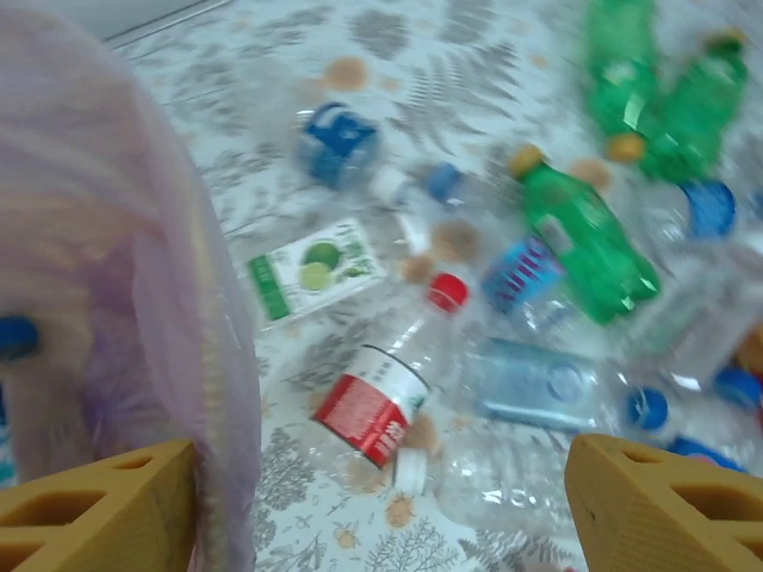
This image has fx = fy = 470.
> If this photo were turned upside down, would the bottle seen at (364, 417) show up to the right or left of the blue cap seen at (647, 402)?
right
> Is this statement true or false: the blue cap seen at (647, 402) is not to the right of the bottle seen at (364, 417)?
false
